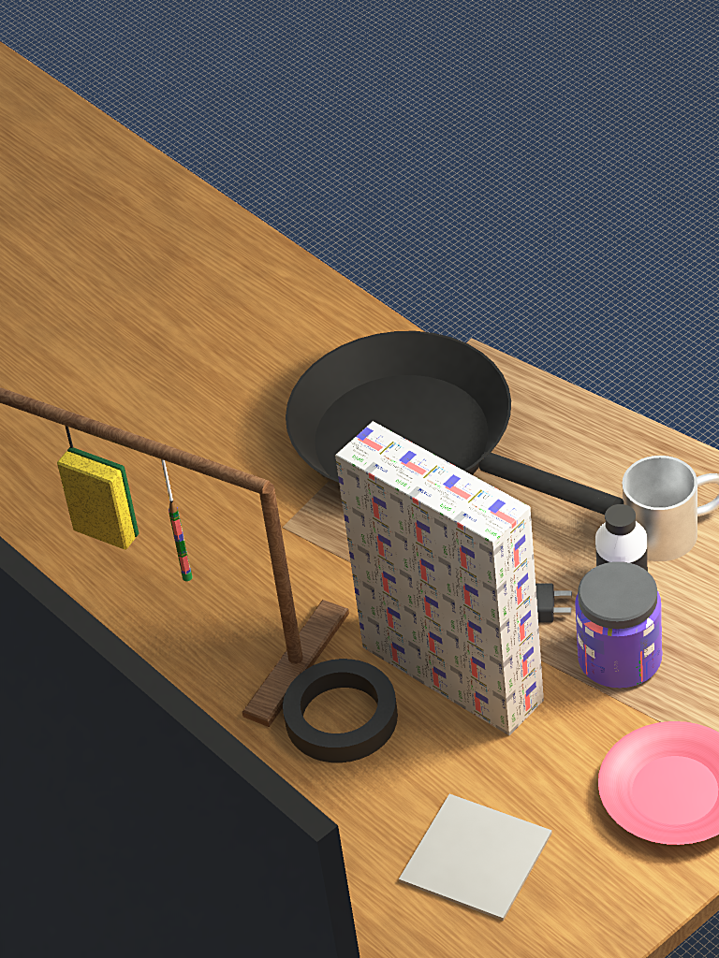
Query: Work out how long the jar at (x=619, y=625) is.
Result: 0.12 meters
Query: How much jaw opening does the jar at (x=619, y=625) require?
Result: 0.08 meters
Query: I need the width of the tile at (x=476, y=856).
Result: 0.11 meters
Query: Let me know the depth of the box at (x=443, y=575).
Result: 2.50 meters
Query: Camera distance of the mug at (x=667, y=503)?
Result: 2.79 meters
